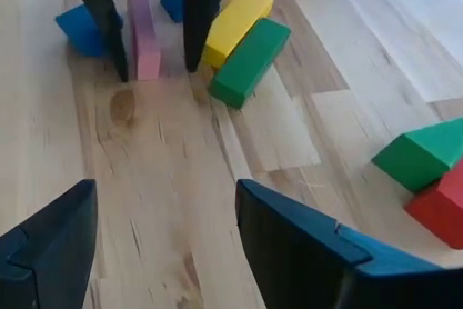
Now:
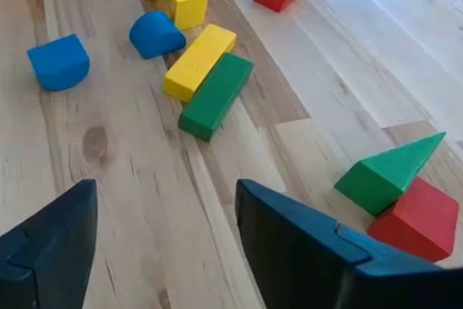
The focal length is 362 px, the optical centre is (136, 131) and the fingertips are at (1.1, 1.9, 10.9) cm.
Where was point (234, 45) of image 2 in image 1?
[271, 10]
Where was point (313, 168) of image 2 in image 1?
[350, 141]
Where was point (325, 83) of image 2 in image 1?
[367, 53]
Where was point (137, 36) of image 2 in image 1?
out of view
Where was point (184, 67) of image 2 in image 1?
[217, 31]
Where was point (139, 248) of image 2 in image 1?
[164, 213]
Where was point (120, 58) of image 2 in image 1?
[150, 21]
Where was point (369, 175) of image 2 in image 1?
[411, 149]
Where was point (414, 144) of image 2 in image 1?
[462, 120]
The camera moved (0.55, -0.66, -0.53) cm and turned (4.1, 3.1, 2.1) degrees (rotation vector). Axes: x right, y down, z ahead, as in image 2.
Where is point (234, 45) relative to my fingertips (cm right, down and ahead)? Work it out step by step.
In image 1: (271, 10)
Lens distortion: small
Corrected for the turn = (271, 10) rotated by (-4.1, -3.1, -2.1) degrees = (243, 36)
Parallax in x = 243 − 234 = 9 px, too small to triangulate
Depth by eye ≈ 30.1 cm
Right of the camera = (x − centre x) × depth ÷ focal length = (234 − 136) × 30.1 ÷ 362 = 8.1 cm
Down from the camera = (y − centre y) × depth ÷ focal length = (45 − 131) × 30.1 ÷ 362 = -7.2 cm
Offset = (right, down, depth) − fingertips = (8.1, -7.2, 30.1) − (1.1, 1.9, 10.9) = (7.0, -9.1, 19.2) cm
Between the fingers? no
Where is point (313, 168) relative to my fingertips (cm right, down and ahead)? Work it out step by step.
In image 1: (350, 141)
Lens distortion: small
Corrected for the turn = (350, 141) rotated by (-4.1, -3.1, -2.1) degrees = (326, 159)
Parallax in x = 326 − 313 = 13 px
Pixels from centre = 326 − 136 = 190 px
Depth = (focal length × move right − pixels from centre × move ahead) ÷ parallax = (362 × 0.55 − 190 × (-0.53)) ÷ 13 = (199.1 − (-100.7)) ÷ 13 = 299.8 ÷ 13 = 23.1 cm
Right of the camera = (x − centre x) × depth ÷ focal length = (313 − 136) × 23.1 ÷ 362 = 11.3 cm
Down from the camera = (y − centre y) × depth ÷ focal length = (168 − 131) × 23.1 ÷ 362 = 2.4 cm
Offset = (right, down, depth) − fingertips = (11.3, 2.4, 23.1) − (1.1, 1.9, 10.9) = (10.2, 0.5, 12.2) cm
Between the fingers? no
